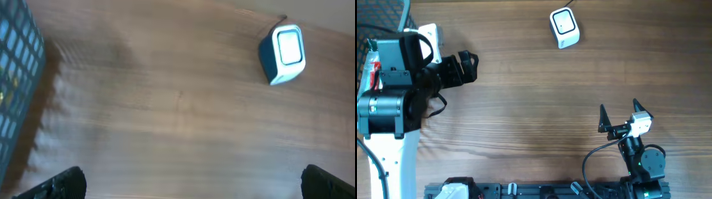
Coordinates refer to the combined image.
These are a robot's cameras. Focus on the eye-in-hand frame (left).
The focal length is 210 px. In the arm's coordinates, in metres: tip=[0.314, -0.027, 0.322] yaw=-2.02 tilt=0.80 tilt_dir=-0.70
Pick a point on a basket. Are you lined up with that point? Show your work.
Basket: pixel (8, 84)
Where the gripper would land if it went straight down: (149, 171)
Error right in the image ≈ -0.209 m
Error up in the image ≈ 0.113 m
Image right, in the arm's axes = (cos(yaw), sin(yaw)) = (cos(-2.02), sin(-2.02)) = (-0.434, -0.901)
Image up, in the arm's axes = (-sin(yaw), cos(yaw)) = (0.901, -0.434)
Move = error right × image right + error up × image up = -0.209 × (-0.434, -0.901) + 0.113 × (0.901, -0.434) = (0.193, 0.139) m
New position = tip + move = (0.314, -0.027) + (0.193, 0.139) = (0.507, 0.112) m
Distance to move = √(0.193² + 0.139²) = 0.238 m
Lined up (within 0.02 m)? 0.238 ≥ 0.02, so no
